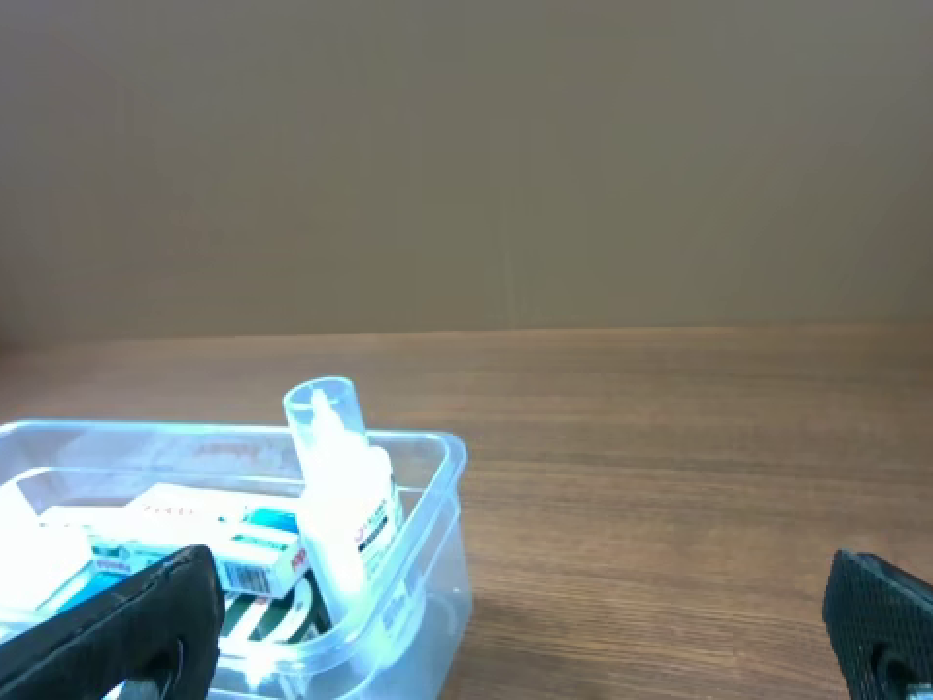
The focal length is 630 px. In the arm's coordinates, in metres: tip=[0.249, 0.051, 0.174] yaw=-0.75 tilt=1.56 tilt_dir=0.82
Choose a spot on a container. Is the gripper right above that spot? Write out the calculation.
Container: pixel (37, 465)
Spot straight below the gripper: below the picture
Offset right in the picture ~ -0.336 m
Offset up in the picture ~ 0.252 m
Picture right, in the arm's axes = (cos(yaw), sin(yaw)) = (cos(-0.75), sin(-0.75)) = (0.732, -0.682)
Picture up, in the arm's axes = (-sin(yaw), cos(yaw)) = (0.682, 0.732)
Move = offset right * picture right + offset up * picture up = -0.336 * (0.732, -0.682) + 0.252 * (0.682, 0.732) = (-0.074, 0.414) m
Goal = tip + move = (0.249, 0.051) + (-0.074, 0.414) = (0.175, 0.465) m
Length of the move = sqrt((-0.074)**2 + 0.414**2) = 0.421 m
Lined up (within 0.02 m)? 0.421 >= 0.02, so no
